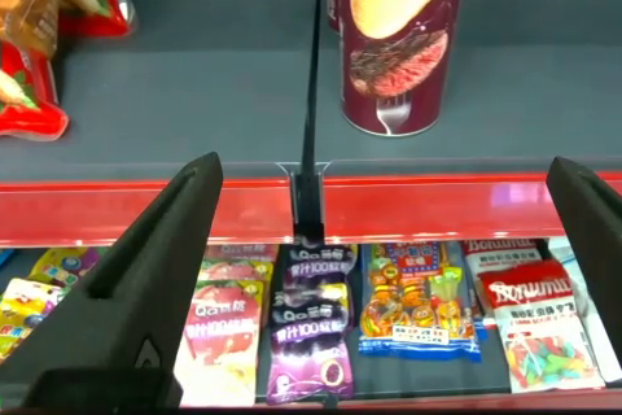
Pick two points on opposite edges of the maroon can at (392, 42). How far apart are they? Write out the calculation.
True size ≈ 6.0 cm
Edges: (341, 42), (451, 42)
Size in pixels = 451 - 341 = 110 px
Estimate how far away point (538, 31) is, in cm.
36.7
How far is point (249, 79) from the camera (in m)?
0.311
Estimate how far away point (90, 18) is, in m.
0.347
